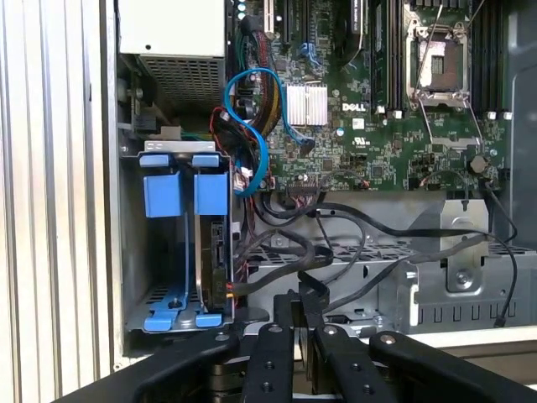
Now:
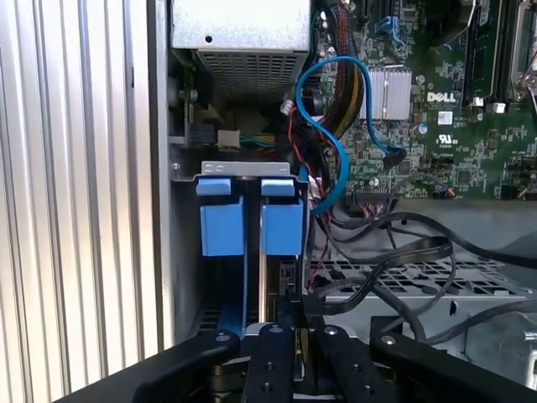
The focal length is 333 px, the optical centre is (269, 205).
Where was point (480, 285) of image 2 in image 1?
[390, 255]
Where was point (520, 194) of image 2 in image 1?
[421, 183]
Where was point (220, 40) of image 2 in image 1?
[157, 48]
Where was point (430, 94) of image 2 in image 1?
[344, 104]
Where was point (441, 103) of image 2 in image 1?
[354, 112]
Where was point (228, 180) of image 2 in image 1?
[166, 156]
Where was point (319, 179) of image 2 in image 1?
[251, 170]
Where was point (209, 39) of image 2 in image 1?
[148, 47]
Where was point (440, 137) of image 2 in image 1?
[356, 139]
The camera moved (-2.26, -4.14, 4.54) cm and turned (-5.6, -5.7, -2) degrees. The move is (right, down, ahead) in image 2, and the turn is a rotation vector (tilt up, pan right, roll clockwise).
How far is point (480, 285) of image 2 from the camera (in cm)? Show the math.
Same point in image 1: (390, 255)
Lens distortion: small
Corrected for the turn = (390, 255) rotated by (5.6, 5.7, 2) degrees = (426, 228)
Disparity in y = 228 − 285 = -57 px
Pixels from centre = 228 − 205 = 23 px
Depth = (focal length × move down − pixels from centre × move ahead) ÷ disparity = (333 × (-4.14) − 23 × 4.54) ÷ (-57) = (-1378.62 − 104.42) ÷ (-57) = -1483.04 ÷ (-57) = 26.0 cm
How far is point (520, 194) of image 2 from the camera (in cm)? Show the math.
Same point in image 1: (421, 183)
Lens distortion: small
Corrected for the turn = (421, 183) rotated by (5.6, 5.7, 2) degrees = (466, 154)
Disparity in x = 466 − 520 = -54 px
Pixels from centre = 466 − 269 = 197 px
Depth = (focal length × move right − pixels from centre × move ahead) ÷ disparity = (333 × (-2.26) − 197 × 4.54) ÷ (-54) = (-752.58 − 894.38) ÷ (-54) = -1646.96 ÷ (-54) = 30.5 cm
